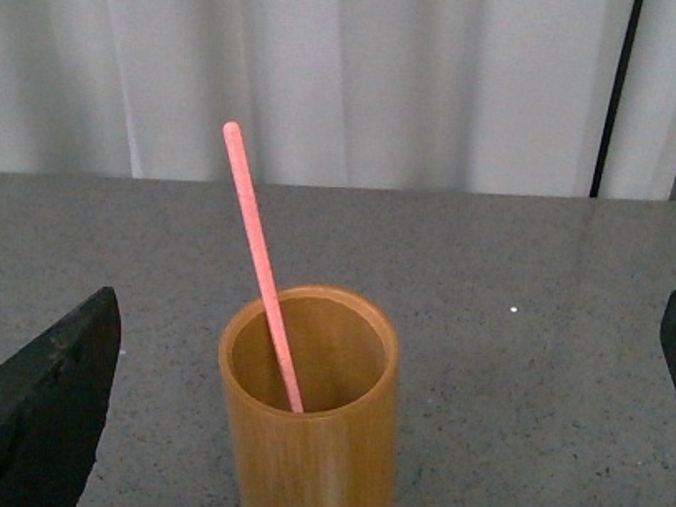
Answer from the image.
[request] How much should the hand move in the plane at right angles to the fingers to point right at the cup @ (317, 466)? (in m)
[reply] 0.011 m left and 0.174 m down to line up with the cup @ (317, 466).
[request] Which way must you shift to be aligned with the pink chopstick @ (232, 135): left or right?
[reply] Confirmed: left.
[request] Going 0.066 m along the direction the fingers point: short of the cup @ (317, 466) still? Return a boolean.
[reply] True
[request] Estimate the distance from the camera to the pink chopstick @ (232, 135). (in m)
[reply] Approximately 0.306 m.
